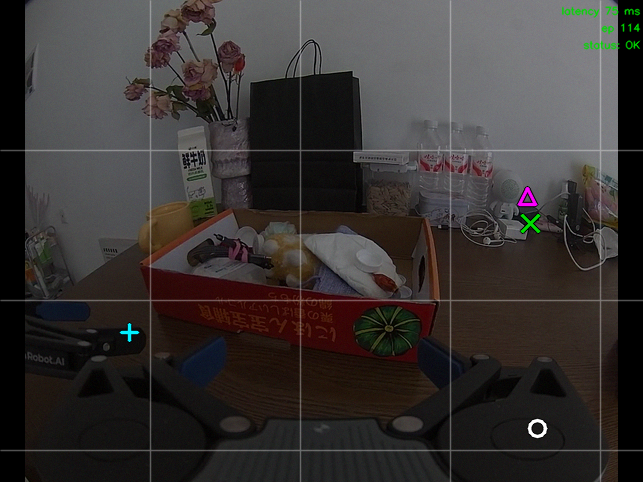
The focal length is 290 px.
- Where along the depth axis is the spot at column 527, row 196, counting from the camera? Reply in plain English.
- Judging by eye, the spot at column 527, row 196 is 62.4 cm from the camera.
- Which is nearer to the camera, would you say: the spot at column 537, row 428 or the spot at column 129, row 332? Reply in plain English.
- Comparing how far the spot at column 537, row 428 and the spot at column 129, row 332 are from the camera, the nearer is the spot at column 537, row 428.
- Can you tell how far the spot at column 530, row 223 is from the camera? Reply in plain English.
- Seen from the camera, the spot at column 530, row 223 lies at a depth of 59.1 cm.
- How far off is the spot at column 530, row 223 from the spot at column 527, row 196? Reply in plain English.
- Straight-line distance, the spot at column 527, row 196 to the spot at column 530, row 223: 8.3 cm.
